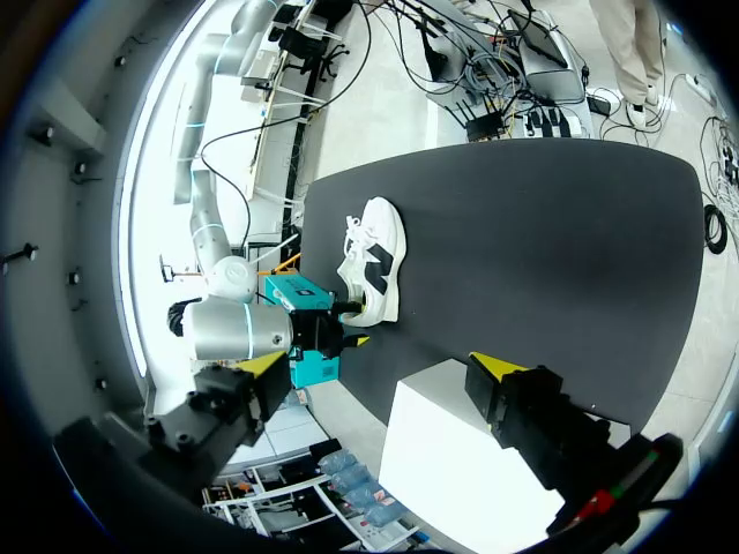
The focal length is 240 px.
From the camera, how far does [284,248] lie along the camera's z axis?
3385mm

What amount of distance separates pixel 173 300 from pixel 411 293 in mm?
3483

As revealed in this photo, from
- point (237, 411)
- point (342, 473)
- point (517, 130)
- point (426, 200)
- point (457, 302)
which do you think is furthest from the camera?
point (342, 473)

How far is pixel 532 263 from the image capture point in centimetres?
31.0

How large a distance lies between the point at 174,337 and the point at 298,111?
12.912ft

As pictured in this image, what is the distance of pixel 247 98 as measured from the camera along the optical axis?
2512mm

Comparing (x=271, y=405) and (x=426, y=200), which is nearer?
(x=271, y=405)

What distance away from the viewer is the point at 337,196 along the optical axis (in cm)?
75.8

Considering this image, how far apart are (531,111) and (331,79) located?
2.969 metres

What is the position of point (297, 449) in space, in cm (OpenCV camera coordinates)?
(-103.2, 232.1, 235.2)

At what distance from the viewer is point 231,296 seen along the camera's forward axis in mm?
368

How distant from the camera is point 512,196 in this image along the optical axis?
0.331m

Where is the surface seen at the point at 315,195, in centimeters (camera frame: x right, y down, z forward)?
(-24.2, -28.6, 89.8)

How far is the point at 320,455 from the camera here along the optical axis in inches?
90.83

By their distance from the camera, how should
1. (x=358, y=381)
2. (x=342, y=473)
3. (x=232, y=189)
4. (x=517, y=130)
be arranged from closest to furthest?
1. (x=358, y=381)
2. (x=517, y=130)
3. (x=342, y=473)
4. (x=232, y=189)

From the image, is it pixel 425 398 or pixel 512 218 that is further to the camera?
pixel 512 218

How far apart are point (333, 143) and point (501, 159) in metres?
2.546

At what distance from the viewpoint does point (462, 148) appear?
0.397 meters

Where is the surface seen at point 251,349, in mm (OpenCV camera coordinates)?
(-205, 130, 340)

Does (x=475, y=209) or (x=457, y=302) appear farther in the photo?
(x=457, y=302)

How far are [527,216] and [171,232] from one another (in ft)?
11.796

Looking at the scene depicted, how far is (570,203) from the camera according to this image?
25.5 centimetres

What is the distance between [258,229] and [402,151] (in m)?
2.404
